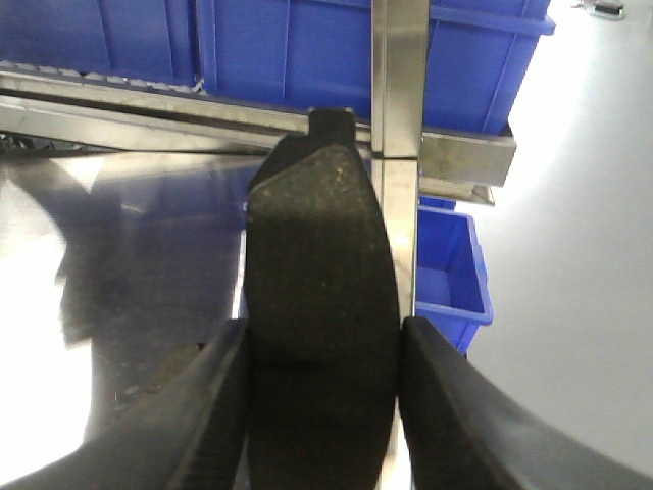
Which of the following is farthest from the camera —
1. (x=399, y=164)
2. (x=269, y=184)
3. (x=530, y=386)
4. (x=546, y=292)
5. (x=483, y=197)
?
(x=546, y=292)

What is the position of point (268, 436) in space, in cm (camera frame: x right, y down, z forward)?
(-1.6, 5.9, 14.6)

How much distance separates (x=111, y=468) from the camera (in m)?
0.062

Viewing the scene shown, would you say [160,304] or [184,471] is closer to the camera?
[184,471]

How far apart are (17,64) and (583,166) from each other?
2206 millimetres

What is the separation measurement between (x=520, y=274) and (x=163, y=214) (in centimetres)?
146.0

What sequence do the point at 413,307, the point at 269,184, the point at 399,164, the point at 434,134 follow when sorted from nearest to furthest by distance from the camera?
the point at 269,184
the point at 413,307
the point at 399,164
the point at 434,134

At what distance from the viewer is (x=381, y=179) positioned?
62.4cm

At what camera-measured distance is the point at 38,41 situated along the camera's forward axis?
0.788 m

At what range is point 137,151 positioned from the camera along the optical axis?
712 millimetres

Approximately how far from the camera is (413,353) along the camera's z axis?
0.101 meters

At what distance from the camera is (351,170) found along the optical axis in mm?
146

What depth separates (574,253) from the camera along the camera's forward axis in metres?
1.836

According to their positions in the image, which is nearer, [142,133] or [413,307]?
[413,307]

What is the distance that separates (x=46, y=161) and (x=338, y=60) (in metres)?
0.419

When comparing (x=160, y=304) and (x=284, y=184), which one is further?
(x=160, y=304)

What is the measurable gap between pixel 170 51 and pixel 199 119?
0.423ft

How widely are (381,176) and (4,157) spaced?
522mm

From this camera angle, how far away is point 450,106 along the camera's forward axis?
72.1 cm

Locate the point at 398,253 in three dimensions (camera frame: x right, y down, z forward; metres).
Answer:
(0.073, 0.025, 0.514)

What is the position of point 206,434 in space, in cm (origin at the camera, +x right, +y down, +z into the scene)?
(-1.8, 3.0, 7.5)

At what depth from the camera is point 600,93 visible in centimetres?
288.4

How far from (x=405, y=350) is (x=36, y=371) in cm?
39.9
